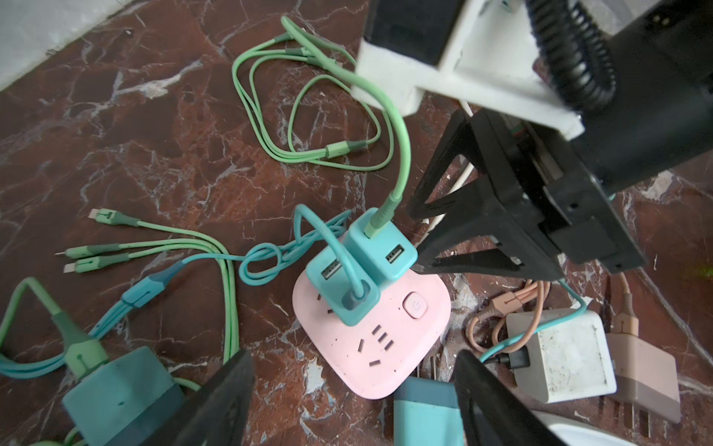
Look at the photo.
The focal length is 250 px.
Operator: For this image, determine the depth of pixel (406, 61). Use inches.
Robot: Roughly 3.5 inches.
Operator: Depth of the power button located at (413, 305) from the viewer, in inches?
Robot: Roughly 7.1 inches.
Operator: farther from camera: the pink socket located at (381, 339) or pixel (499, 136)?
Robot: The pink socket located at (381, 339).
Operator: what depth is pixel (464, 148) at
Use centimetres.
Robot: Roughly 16.0 centimetres.
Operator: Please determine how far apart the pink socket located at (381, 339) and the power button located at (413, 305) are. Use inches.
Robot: Roughly 1.2 inches.
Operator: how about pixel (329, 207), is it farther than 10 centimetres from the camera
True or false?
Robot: True.
